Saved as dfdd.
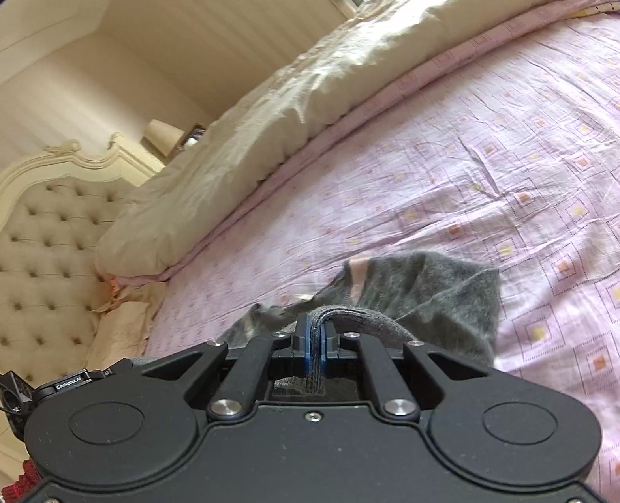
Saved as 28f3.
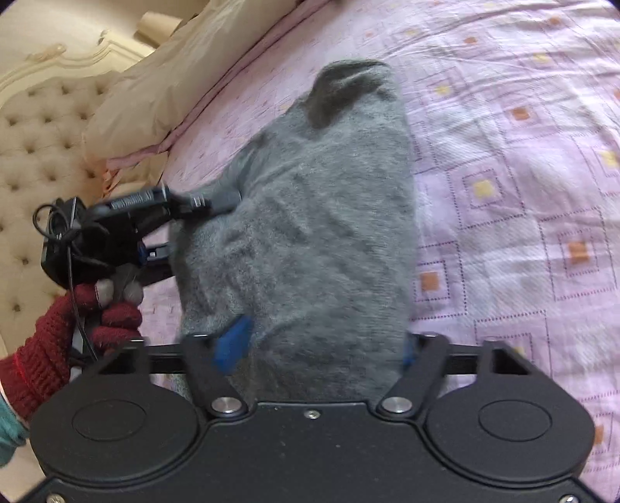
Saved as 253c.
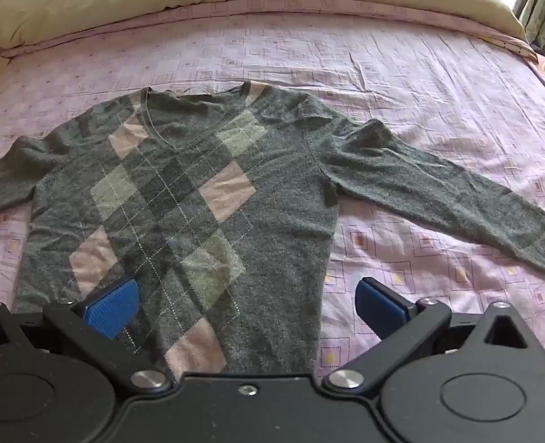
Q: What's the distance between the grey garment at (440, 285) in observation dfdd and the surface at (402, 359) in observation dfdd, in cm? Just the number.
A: 17.4
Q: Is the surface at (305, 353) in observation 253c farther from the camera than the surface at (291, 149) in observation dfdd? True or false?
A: false
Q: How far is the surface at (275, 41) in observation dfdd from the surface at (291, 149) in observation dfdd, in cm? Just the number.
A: 155.5
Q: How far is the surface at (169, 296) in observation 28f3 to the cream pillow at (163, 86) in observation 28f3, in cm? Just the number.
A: 54.3
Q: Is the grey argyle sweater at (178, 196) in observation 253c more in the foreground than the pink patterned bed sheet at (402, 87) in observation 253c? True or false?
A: true
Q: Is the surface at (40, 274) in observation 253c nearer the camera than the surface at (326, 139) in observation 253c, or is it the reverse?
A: surface at (40, 274) in observation 253c
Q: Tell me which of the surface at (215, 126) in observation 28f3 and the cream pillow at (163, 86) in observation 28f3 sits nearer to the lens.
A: surface at (215, 126) in observation 28f3
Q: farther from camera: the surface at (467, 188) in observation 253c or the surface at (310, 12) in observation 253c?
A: surface at (310, 12) in observation 253c
